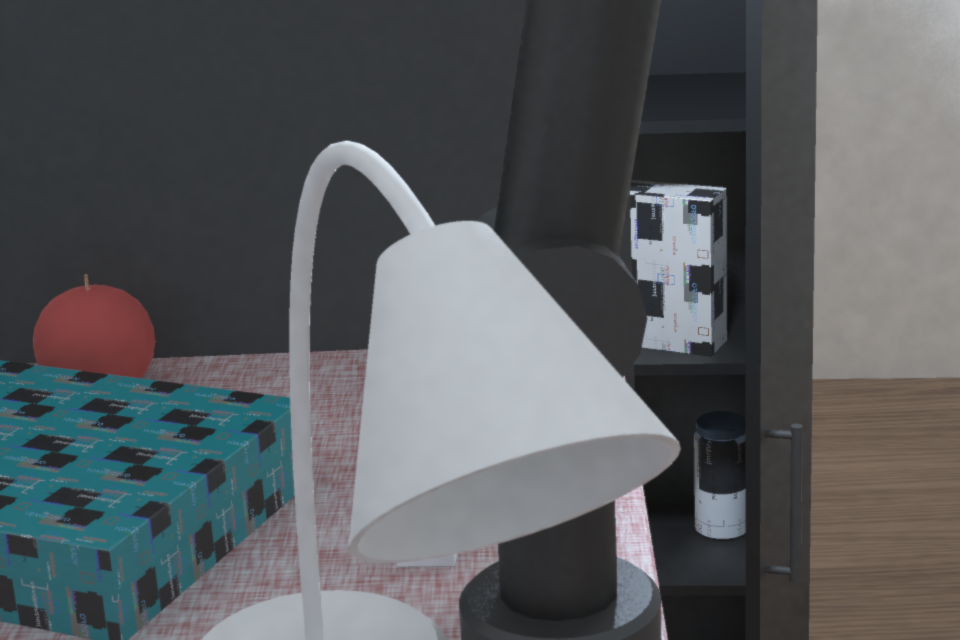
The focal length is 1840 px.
Of the surface at (915,470) and the surface at (69,362), which one is farther from the camera?
[1] the surface at (915,470)
[2] the surface at (69,362)

[1]

What's the range from the camera to the surface at (573,559)?
[1] 67.7 inches
[2] 33.0 inches

[2]

If I drew a straight line from the surface at (11,573) to the surface at (915,470), how long would it be?
[1] 308.0 inches
[2] 96.8 inches
[3] 172.7 inches

[2]

How far is the surface at (11,573) from where the picture was taken?
[1] 36.6 inches
[2] 22.0 inches
[3] 61.0 inches
[4] 101.6 inches

[1]

Find the distance between the surface at (710,96) and the camera.
[1] 83.4 inches
[2] 165.1 inches
[3] 59.2 inches
[4] 117.3 inches

[1]

How far does the surface at (579,546) lie from the point of view of this shot?
[1] 18.9 inches
[2] 33.0 inches
[3] 6.2 inches
[4] 10.8 inches

[2]

camera to the surface at (12,45) distance pls
[1] 47.8 inches
[2] 24.9 inches

[1]

